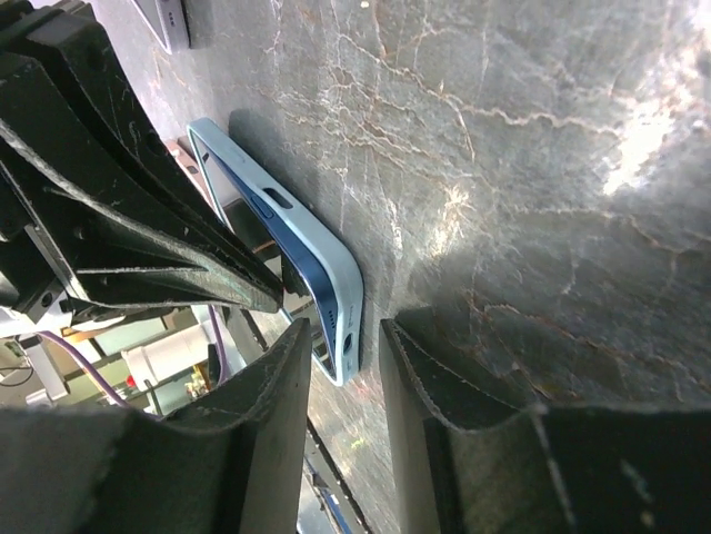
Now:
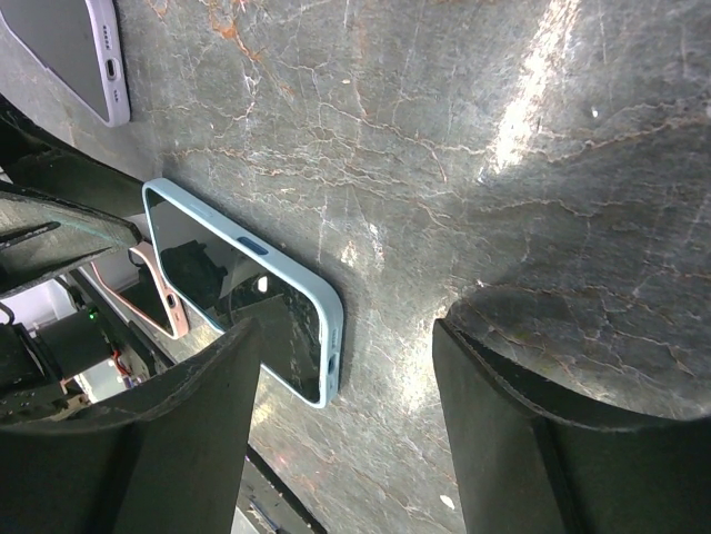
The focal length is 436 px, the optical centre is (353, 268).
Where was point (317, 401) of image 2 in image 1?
[335, 377]
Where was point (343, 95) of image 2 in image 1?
[362, 24]
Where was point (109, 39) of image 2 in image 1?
out of view
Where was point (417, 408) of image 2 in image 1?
hidden
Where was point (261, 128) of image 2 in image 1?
[287, 64]
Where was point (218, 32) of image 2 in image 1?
out of view
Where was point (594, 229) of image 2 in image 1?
[682, 275]
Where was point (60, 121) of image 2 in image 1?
[148, 46]
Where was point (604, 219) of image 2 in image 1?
[703, 263]
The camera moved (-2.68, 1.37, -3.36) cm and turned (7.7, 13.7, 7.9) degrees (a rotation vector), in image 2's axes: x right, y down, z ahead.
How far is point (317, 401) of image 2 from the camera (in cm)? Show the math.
Same point in image 1: (335, 377)
Lens distortion: small
With the camera's turn undone = (335, 377) rotated by (-7.7, -13.7, -7.9) degrees = (245, 456)
Shift in x = 245 − 317 = -72 px
Pixels from centre = 245 − 353 = -108 px
Depth = (focal length × move right − pixels from centre × move ahead) ÷ shift = (436 × (-2.68) − (-108) × (-3.36)) ÷ (-72) = (-1168.48 − 362.88) ÷ (-72) = -1531.36 ÷ (-72) = 21.3 cm
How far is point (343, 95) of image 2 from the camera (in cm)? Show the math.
Same point in image 1: (362, 24)
Lens distortion: small
With the camera's turn undone = (362, 24) rotated by (-7.7, -13.7, -7.9) degrees = (230, 98)
Shift in x = 230 − 343 = -113 px
Pixels from centre = 230 − 353 = -123 px
Depth = (focal length × move right − pixels from centre × move ahead) ÷ shift = (436 × (-2.68) − (-123) × (-3.36)) ÷ (-113) = (-1168.48 − 413.28) ÷ (-113) = -1581.76 ÷ (-113) = 14.0 cm
